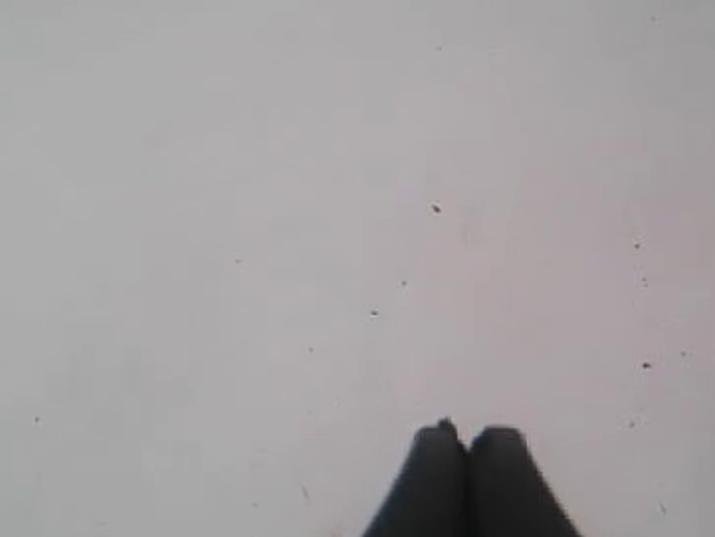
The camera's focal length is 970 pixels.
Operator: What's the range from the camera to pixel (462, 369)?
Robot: 291 mm.
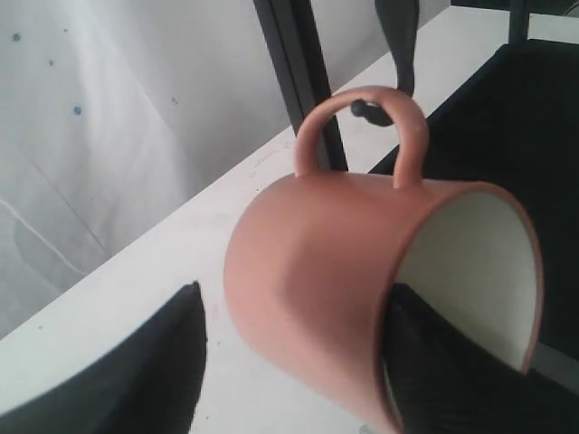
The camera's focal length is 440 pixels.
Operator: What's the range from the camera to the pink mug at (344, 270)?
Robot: 118 mm.
